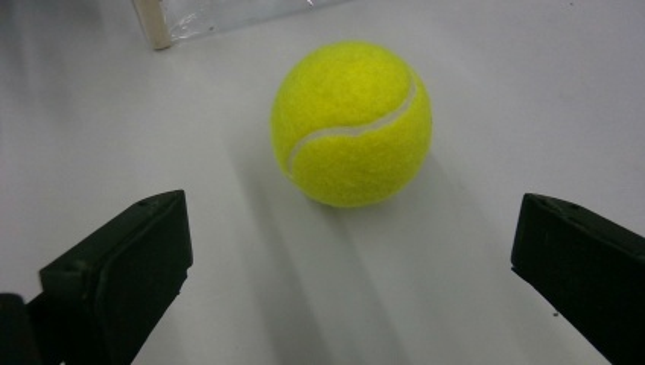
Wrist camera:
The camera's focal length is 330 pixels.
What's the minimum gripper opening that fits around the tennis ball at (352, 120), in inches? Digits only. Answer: 2.3
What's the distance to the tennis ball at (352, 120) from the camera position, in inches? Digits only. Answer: 4.3
